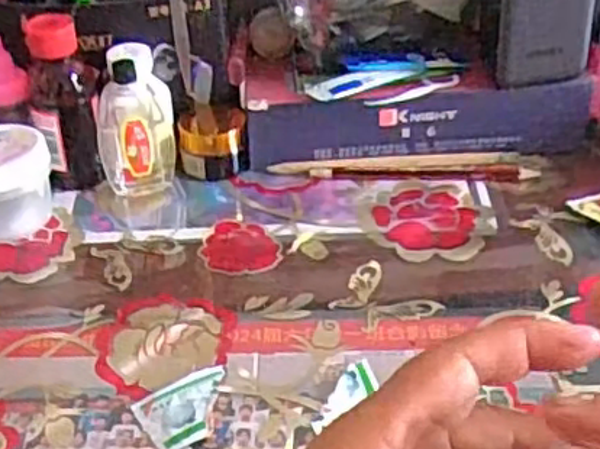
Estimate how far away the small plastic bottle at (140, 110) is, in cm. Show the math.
Endpoints: (130, 41), (140, 196)
Real size ≈ 9.9 cm
Apparent size = √((140 - 130)² + (196 - 41)²) = 155 px
Focal length ≈ 830 px
Depth = focal length · real size / apparent size = 830 · 9.9 / 155 = 53.0 cm
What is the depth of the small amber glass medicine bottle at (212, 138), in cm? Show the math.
Endpoints: (212, 105), (212, 181)
Real size ≈ 5.2 cm
Apparent size = 181 - 105 = 76 px
Depth = focal length · real size / apparent size = 830 · 5.2 / 76 = 56.8 cm
